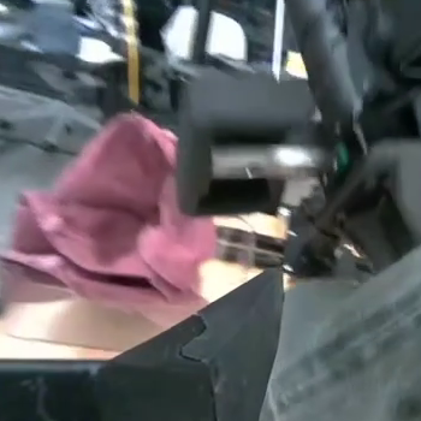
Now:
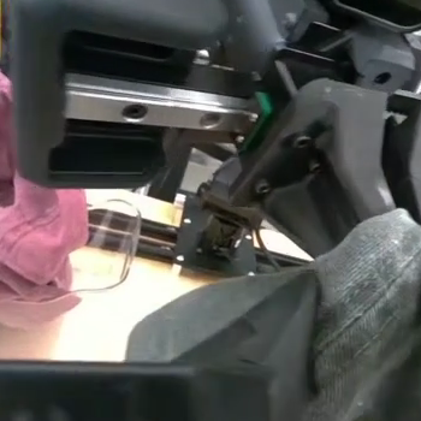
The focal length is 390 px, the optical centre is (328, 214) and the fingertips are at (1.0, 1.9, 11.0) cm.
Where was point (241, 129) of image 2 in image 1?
[325, 169]
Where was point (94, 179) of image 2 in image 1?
[224, 210]
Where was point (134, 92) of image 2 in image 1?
[254, 154]
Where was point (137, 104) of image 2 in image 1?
[256, 163]
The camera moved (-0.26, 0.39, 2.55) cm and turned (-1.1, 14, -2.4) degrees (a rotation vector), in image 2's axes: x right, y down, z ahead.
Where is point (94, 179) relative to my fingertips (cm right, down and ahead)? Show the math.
Match in image 1: (224, 210)
Lens distortion: too large to triangulate
Depth by eye ≈ 11.1 cm
Right of the camera = (x - centre x) × depth / focal length = (94 - 328) × 11.1 / 390 = -6.7 cm
Down from the camera = (y - centre y) × depth / focal length = (179 - 214) × 11.1 / 390 = -1.0 cm
From the fingertips = (right, down, depth) - fingertips = (-6.7, -1.0, 11.1) - (1.0, 1.9, 11.0) = (-7.7, -2.9, 0.1) cm
Between the fingers? no
